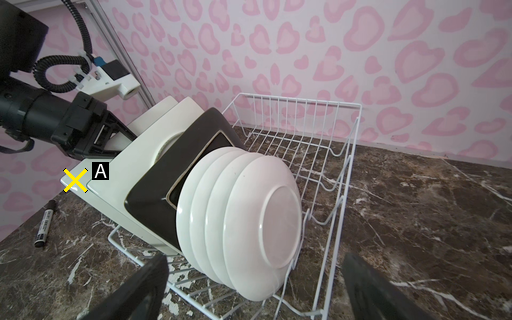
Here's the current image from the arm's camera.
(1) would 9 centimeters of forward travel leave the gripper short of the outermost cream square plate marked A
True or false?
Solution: true
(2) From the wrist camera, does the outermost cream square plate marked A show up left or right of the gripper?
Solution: left
